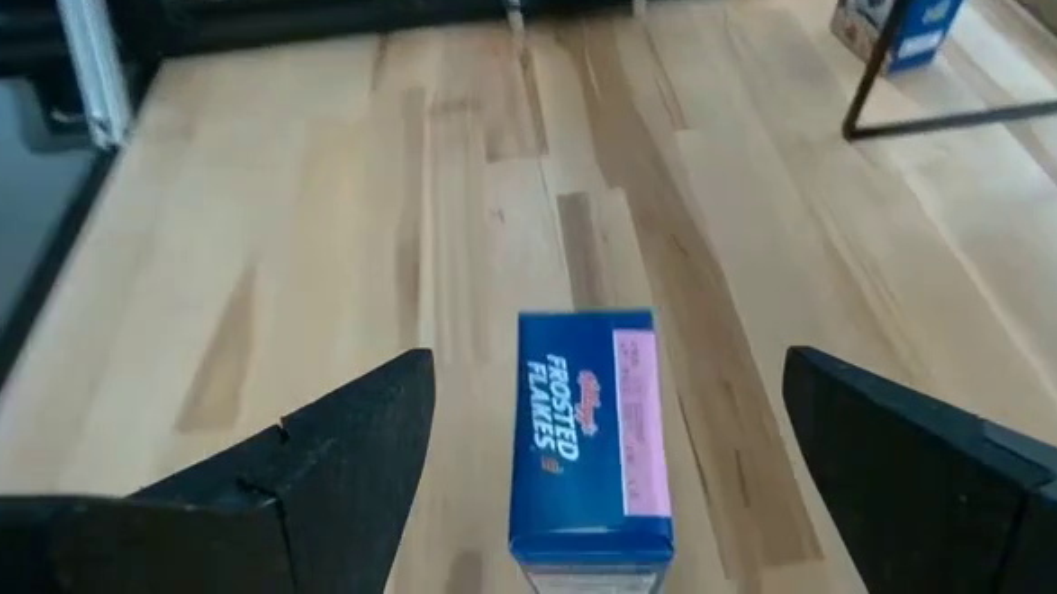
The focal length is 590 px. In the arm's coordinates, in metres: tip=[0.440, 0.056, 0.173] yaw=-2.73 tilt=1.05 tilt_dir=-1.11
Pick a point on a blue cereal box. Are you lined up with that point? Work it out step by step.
Blue cereal box: at (591, 519)
Going straight down, the gripper lands at: (617, 475)
Gap right in the image ≈ -0.007 m
Gap up in the image ≈ -0.011 m
Image right, in the arm's axes = (cos(yaw), sin(yaw)) = (cos(-2.73), sin(-2.73)) = (-0.916, -0.400)
Image up, in the arm's axes = (-sin(yaw), cos(yaw)) = (0.400, -0.916)
Move = gap right × image right + gap up × image up = -0.007 × (-0.916, -0.400) + (-0.011) × (0.400, -0.916) = (0.002, 0.013) m
Goal = tip + move = (0.440, 0.056) + (0.002, 0.013) = (0.442, 0.069) m
Distance to move = √(0.002² + 0.013²) = 0.013 m
Lined up (within 0.02 m)? 0.013 < 0.02, so yes
